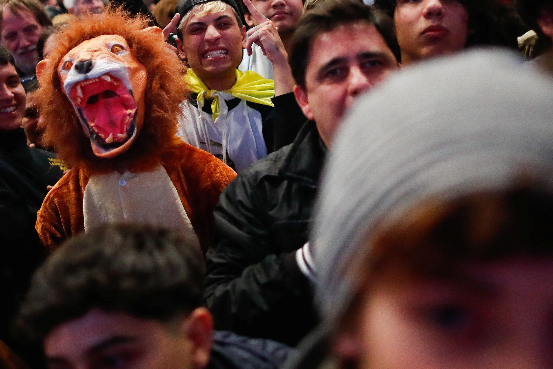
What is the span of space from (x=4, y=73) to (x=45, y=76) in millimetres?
620

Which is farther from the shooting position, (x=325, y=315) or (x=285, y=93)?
(x=285, y=93)

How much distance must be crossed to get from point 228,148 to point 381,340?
194 cm

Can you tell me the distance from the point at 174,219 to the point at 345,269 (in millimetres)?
1392

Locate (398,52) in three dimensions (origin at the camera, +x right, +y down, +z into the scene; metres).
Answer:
(0.37, -0.41, 1.91)

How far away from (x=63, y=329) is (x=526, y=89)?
30.3 inches

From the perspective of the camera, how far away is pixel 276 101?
7.28ft

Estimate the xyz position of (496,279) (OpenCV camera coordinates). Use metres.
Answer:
(0.19, 0.08, 0.54)

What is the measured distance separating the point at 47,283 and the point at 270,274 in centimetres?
63

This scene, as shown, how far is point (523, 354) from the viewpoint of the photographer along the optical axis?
1.77 ft

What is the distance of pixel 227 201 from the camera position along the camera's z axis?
1.75 meters

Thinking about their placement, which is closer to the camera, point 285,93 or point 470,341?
point 470,341

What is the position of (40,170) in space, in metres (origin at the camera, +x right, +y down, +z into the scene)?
(-1.00, -0.06, 2.45)

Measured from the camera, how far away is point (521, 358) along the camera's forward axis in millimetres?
540

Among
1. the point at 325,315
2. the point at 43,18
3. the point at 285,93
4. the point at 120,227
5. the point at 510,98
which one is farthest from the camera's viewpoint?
the point at 43,18

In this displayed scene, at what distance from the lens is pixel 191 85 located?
2587mm

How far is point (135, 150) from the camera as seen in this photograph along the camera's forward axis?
187 cm

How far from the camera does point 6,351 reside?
5.80ft

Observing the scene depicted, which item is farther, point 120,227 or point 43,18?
point 43,18

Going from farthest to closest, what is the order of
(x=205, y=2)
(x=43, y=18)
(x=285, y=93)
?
(x=43, y=18) > (x=205, y=2) > (x=285, y=93)

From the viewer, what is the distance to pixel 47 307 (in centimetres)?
97

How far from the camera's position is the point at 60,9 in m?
5.53

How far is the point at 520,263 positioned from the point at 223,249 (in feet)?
4.09
